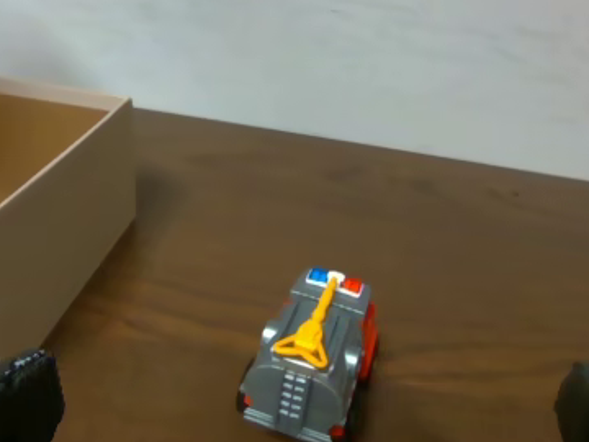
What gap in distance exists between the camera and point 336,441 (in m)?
0.261

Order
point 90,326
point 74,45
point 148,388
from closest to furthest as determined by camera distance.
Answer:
point 148,388, point 90,326, point 74,45

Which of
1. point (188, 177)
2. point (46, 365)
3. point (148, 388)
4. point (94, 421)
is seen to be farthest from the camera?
point (188, 177)

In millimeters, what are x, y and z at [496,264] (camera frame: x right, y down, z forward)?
(168, 36, 438)

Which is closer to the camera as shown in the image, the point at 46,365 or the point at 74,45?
the point at 46,365

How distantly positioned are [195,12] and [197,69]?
6.2cm

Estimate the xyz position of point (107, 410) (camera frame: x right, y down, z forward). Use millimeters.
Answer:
(-98, 99, 283)

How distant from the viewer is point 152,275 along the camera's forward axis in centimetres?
37.8

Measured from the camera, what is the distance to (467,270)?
42.5 centimetres

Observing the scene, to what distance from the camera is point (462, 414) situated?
0.305m

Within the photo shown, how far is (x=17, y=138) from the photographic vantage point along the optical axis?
40.6cm

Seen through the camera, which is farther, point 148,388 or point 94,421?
point 148,388

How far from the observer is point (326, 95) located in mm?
582

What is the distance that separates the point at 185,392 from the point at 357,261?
17.6 centimetres

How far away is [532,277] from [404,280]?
0.367 ft

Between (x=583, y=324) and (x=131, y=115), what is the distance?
36.2 centimetres

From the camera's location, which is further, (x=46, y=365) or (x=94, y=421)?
(x=94, y=421)

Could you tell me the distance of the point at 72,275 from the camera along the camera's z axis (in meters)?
0.340

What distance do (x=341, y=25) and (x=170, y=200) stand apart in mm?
251

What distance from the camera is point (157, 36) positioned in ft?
1.880

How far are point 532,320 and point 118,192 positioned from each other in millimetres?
315

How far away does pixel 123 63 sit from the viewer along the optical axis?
59.6 centimetres

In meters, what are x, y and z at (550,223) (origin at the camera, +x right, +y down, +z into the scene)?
(0.247, 0.002, 0.506)
